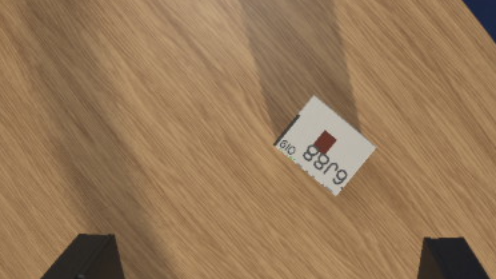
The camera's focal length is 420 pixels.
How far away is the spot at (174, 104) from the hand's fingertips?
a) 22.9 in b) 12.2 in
b)
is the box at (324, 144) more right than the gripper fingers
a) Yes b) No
a)
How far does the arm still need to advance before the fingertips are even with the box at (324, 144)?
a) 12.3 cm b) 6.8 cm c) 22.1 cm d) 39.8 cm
c)
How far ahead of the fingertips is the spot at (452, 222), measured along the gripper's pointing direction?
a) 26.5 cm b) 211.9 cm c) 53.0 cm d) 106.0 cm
a)
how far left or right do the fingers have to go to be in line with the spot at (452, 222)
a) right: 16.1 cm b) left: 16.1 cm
a)
